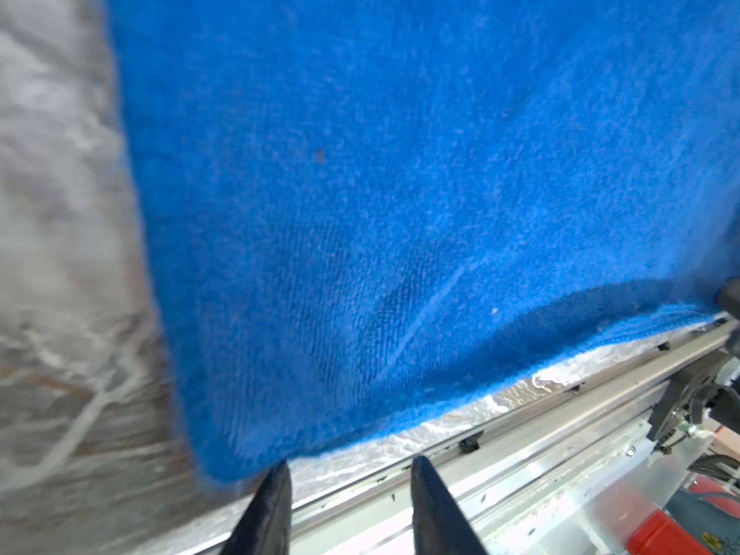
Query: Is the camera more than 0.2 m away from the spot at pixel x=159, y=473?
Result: no
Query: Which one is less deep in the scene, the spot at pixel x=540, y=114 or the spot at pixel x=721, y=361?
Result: the spot at pixel x=540, y=114
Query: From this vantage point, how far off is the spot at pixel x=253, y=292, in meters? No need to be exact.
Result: about 0.07 m
